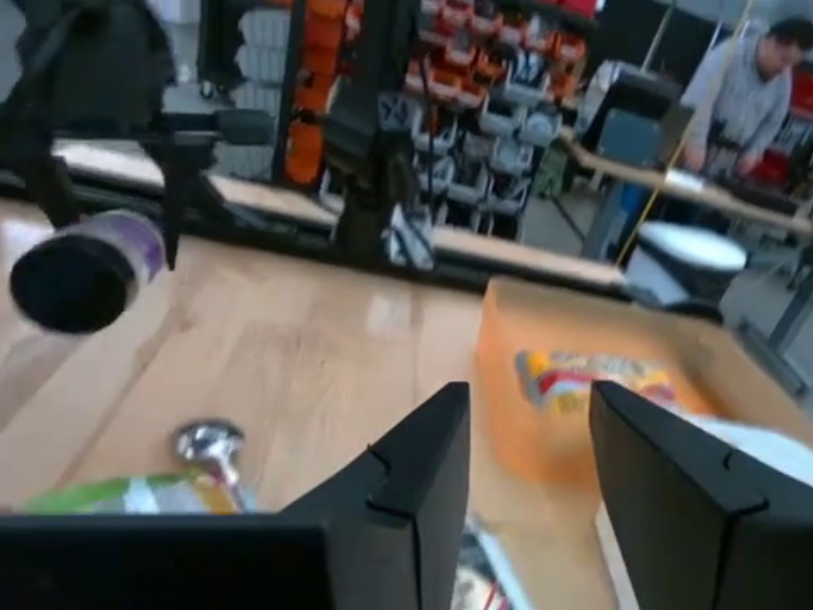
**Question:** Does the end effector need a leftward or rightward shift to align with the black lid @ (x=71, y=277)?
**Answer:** left

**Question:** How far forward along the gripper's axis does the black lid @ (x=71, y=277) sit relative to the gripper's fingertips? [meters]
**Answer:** 0.139

